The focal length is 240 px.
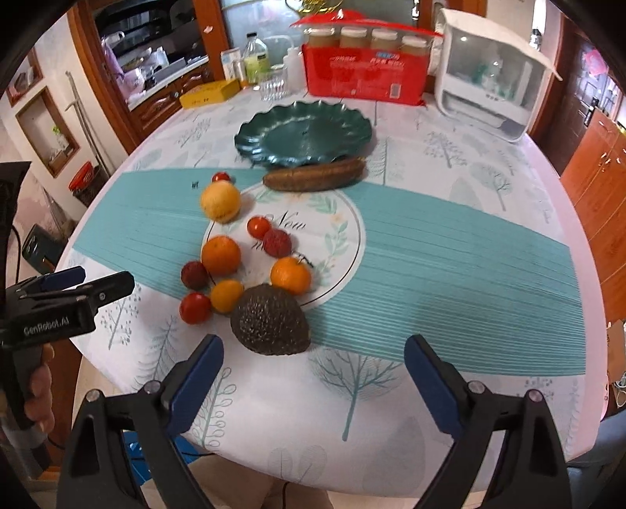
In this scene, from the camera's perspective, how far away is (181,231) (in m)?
0.301

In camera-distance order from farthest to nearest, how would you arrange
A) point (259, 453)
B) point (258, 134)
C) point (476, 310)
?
1. point (258, 134)
2. point (476, 310)
3. point (259, 453)

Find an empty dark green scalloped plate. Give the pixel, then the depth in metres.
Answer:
(303,133), 0.381 metres

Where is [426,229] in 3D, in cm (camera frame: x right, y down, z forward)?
(14.1, -5.0, 27.4)

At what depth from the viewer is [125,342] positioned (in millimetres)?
227

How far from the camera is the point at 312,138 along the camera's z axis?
369 millimetres

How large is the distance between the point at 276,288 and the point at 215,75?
0.875 meters

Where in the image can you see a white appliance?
[489, 78]

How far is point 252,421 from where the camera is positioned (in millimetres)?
187

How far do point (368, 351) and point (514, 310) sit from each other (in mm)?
195

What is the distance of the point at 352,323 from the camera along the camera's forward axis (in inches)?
8.95

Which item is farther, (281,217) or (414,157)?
(414,157)

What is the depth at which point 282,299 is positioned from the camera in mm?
192

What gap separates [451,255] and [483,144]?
351mm

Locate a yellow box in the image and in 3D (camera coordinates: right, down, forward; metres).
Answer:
(209, 93), at (-0.307, -0.518, 0.513)

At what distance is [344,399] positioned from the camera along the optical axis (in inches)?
7.63

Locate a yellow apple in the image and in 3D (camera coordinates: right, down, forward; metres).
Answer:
(220, 202), at (-0.112, -0.081, 0.264)

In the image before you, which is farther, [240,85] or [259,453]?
[240,85]

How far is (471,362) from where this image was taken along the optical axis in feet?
0.639

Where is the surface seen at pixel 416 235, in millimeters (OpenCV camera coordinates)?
(125, -41, 270)

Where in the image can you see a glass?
(274, 84)

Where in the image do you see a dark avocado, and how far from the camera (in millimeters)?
[270, 321], 182 millimeters

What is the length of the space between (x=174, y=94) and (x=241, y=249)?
1.718m
